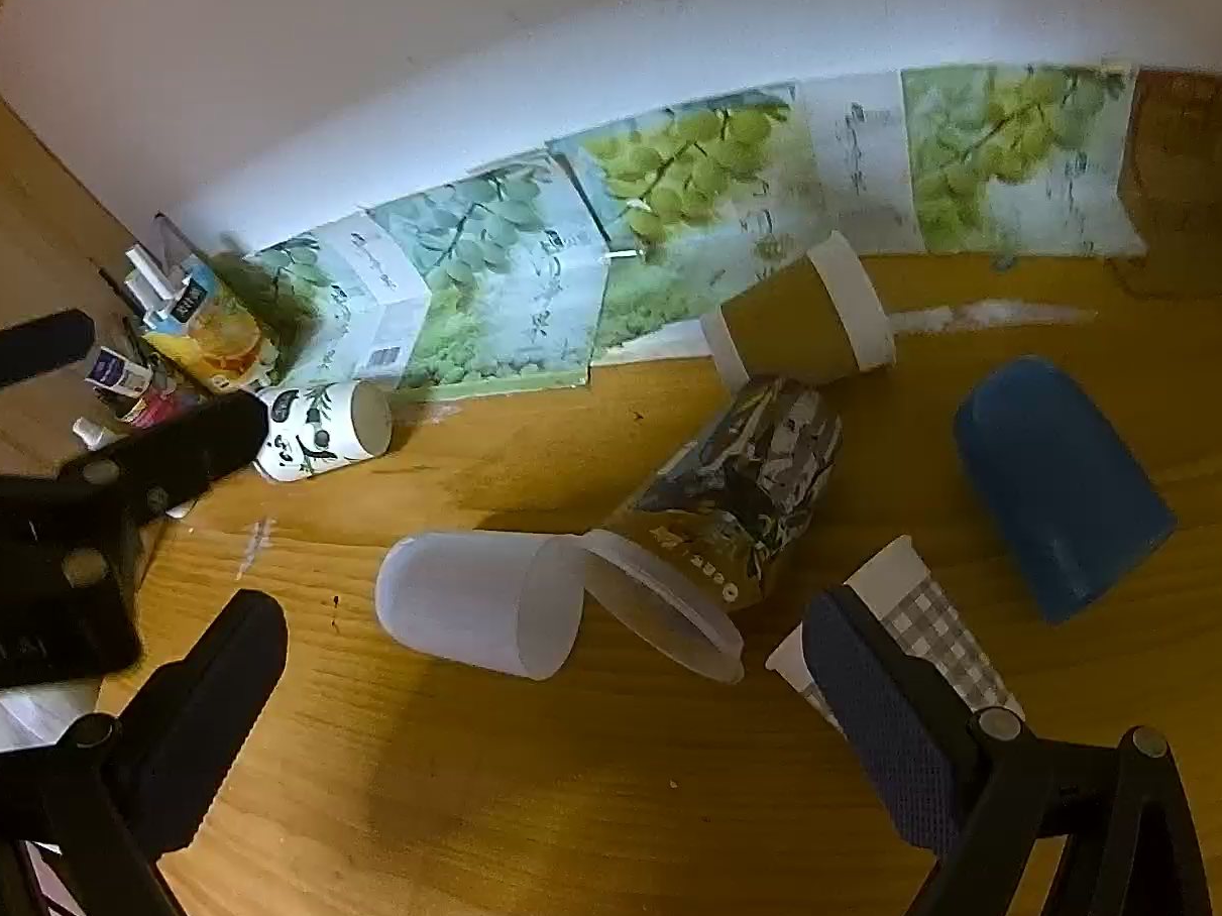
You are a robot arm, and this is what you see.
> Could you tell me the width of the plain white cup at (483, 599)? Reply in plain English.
Roughly 2.4 inches.
